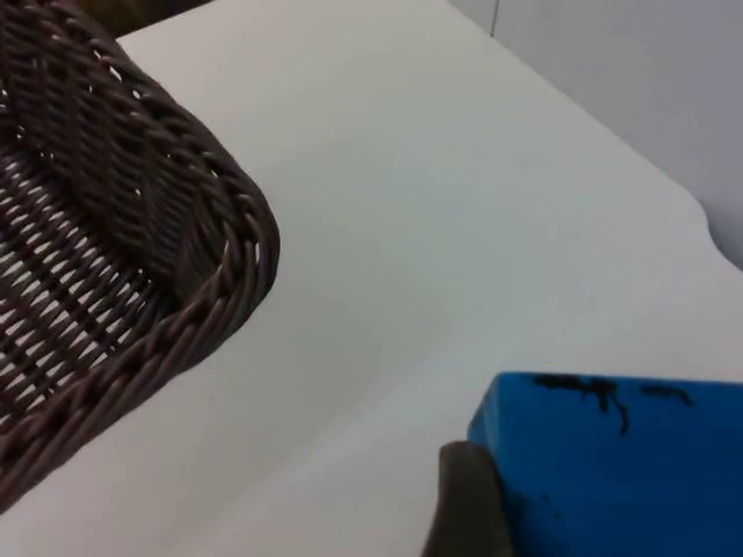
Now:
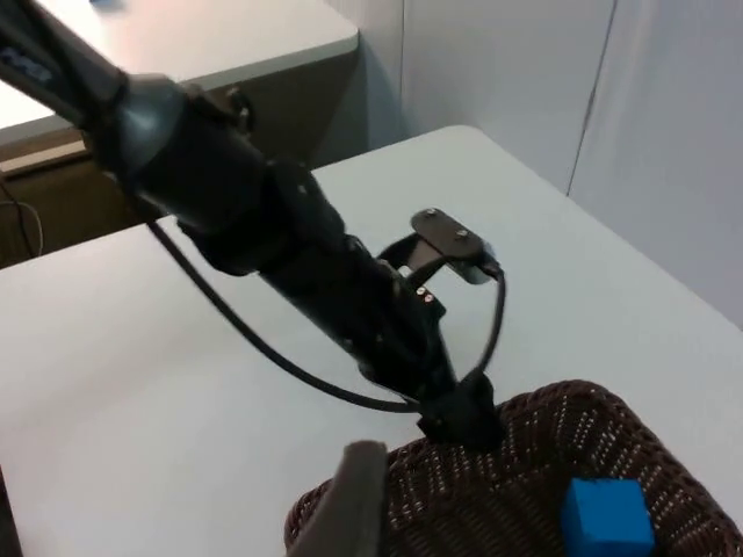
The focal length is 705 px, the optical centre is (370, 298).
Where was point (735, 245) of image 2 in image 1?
[697, 86]
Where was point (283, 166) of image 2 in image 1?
moved
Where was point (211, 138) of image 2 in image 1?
moved
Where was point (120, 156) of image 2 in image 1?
moved
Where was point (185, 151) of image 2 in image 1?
moved
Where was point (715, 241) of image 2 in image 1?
[672, 82]
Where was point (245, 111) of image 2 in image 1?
moved
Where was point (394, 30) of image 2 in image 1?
out of view
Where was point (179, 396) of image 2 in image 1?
out of view
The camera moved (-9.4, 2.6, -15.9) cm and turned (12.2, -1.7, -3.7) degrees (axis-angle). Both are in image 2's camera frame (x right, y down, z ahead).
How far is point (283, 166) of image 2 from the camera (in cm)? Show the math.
Match in image 1: it moved, so can't triangulate
Depth by eye ~ 38.9 cm
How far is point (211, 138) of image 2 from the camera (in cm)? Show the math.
Match in image 1: it moved, so can't triangulate
Depth by eye ~ 35.0 cm
